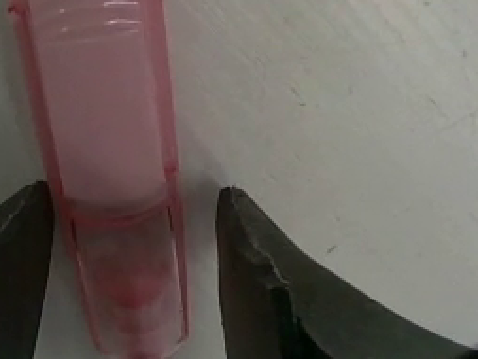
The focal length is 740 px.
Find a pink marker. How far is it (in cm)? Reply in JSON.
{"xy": [85, 6], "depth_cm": 12.5}
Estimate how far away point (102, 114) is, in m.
0.132
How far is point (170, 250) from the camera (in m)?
0.148
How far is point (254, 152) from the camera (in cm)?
15.0
